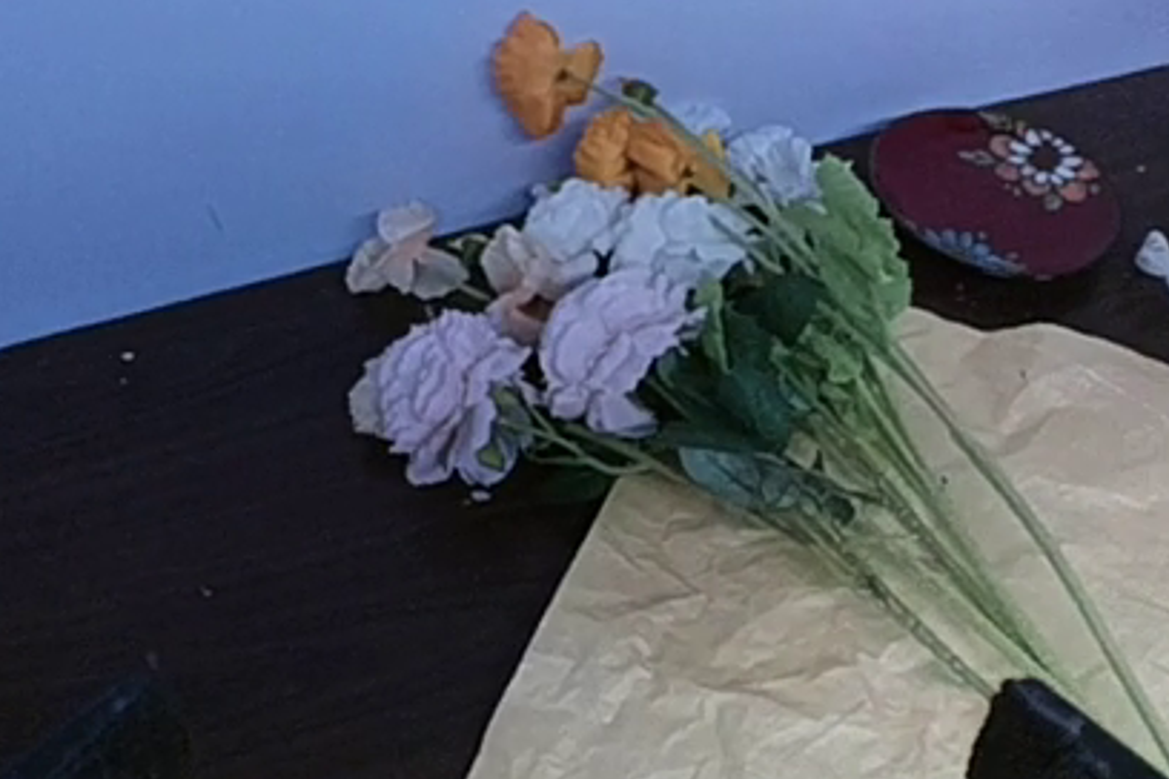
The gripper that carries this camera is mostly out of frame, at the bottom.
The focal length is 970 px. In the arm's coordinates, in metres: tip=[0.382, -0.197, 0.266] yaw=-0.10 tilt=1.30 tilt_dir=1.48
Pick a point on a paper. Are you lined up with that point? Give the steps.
Paper: at (723, 734)
Spot straight below the gripper: below the image
Error right in the image ≈ 0.045 m
Error up in the image ≈ 0.097 m
Image right, in the arm's axes = (cos(yaw), sin(yaw)) = (cos(-0.10), sin(-0.10)) = (0.995, -0.100)
Image up, in the arm's axes = (-sin(yaw), cos(yaw)) = (0.100, 0.995)
Move = error right * image right + error up * image up = 0.045 * (0.995, -0.100) + 0.097 * (0.100, 0.995) = (0.054, 0.092) m
New position = tip + move = (0.382, -0.197) + (0.054, 0.092) = (0.436, -0.105) m
Distance to move = sqrt(0.054^2 + 0.092^2) = 0.107 m
Lined up (within 0.02 m)? 0.107 >= 0.02, so no
